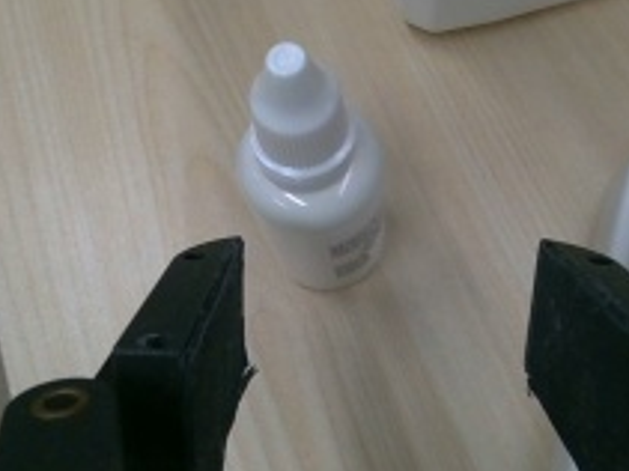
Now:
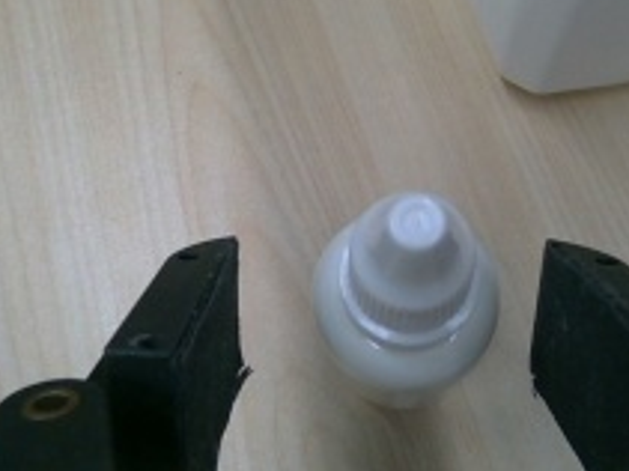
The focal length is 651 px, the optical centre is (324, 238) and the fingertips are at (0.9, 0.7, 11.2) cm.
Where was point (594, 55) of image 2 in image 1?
out of view
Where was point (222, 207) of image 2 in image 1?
[177, 142]
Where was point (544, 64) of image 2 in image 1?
[432, 0]
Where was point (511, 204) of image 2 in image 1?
[417, 123]
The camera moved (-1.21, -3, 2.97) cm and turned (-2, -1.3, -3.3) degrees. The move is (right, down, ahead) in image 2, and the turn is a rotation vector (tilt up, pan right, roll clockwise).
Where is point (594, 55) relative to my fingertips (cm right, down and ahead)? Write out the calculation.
Match in image 1: out of view, so can't triangulate
Depth ≈ 14.3 cm
Right of the camera = (x − centre x) × depth / focal length = (594 − 324) × 14.3 / 651 = 5.9 cm
Down from the camera = (y − centre y) × depth / focal length = (55 − 238) × 14.3 / 651 = -4.0 cm
From the fingertips = (right, down, depth) − fingertips = (5.9, -4.0, 14.3) − (0.9, 0.7, 11.2) = (5.0, -4.7, 3.1) cm
Would closing now pinch that exact spot? no
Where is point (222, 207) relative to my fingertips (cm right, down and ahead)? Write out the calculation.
Match in image 1: (177, 142)
Lens distortion: small
Without the rotation = (177, 142) rotated by (2, 1.3, 3.3) degrees = (198, 111)
Disparity in y = 111 − 207 = -96 px
Pixels from centre = 111 − 238 = -127 px
Depth = (focal length × move down − pixels from centre × move ahead) / disparity = (651 × (-3) − (-127) × 2.97) / (-96) = (-1953 − (-377.19)) / (-96) = -1575.81 / (-96) = 16.4 cm
Right of the camera = (x − centre x) × depth / focal length = (222 − 324) × 16.4 / 651 = -2.6 cm
Down from the camera = (y − centre y) × depth / focal length = (207 − 238) × 16.4 / 651 = -0.8 cm
From the fingertips = (right, down, depth) − fingertips = (-2.6, -0.8, 16.4) − (0.9, 0.7, 11.2) = (-3.5, -1.5, 5.2) cm
Would closing now pinch that exact spot? no
